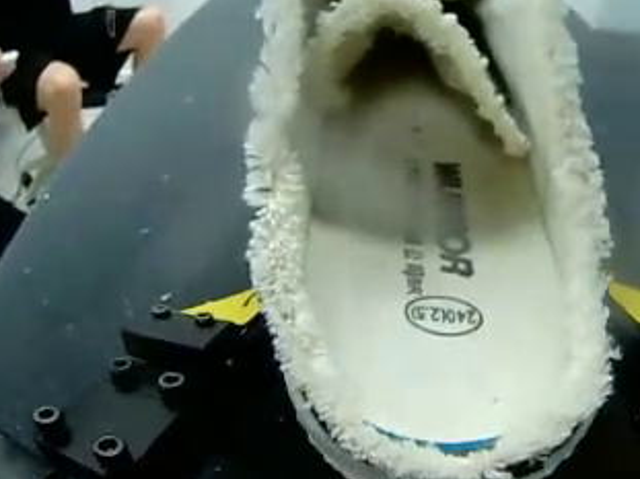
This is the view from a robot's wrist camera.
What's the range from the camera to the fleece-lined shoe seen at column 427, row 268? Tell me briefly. About 4.1 inches from the camera.
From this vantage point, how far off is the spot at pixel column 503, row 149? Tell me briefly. Close to 4.7 inches.
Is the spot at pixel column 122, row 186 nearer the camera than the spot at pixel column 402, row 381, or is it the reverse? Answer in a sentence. The spot at pixel column 402, row 381 is closest.
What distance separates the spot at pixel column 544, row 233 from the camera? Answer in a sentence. The spot at pixel column 544, row 233 sits about 4.0 inches away.
